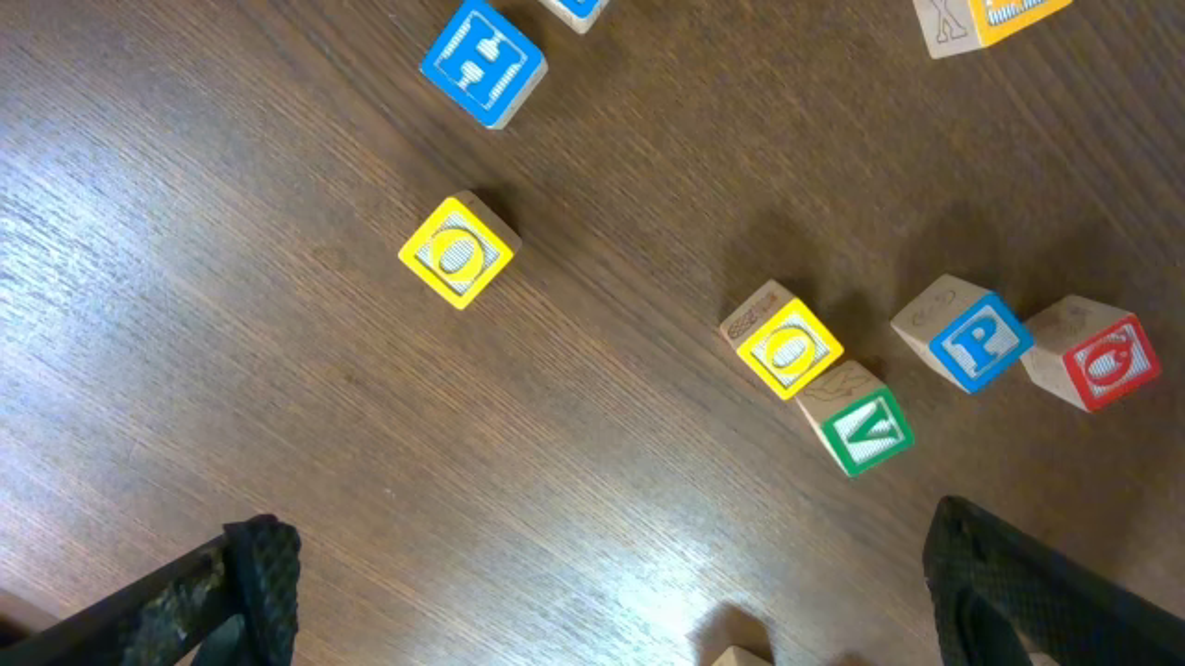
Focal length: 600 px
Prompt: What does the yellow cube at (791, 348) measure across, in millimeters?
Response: 40

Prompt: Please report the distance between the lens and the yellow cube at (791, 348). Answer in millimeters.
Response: 225

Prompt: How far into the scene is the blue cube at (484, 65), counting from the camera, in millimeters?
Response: 194

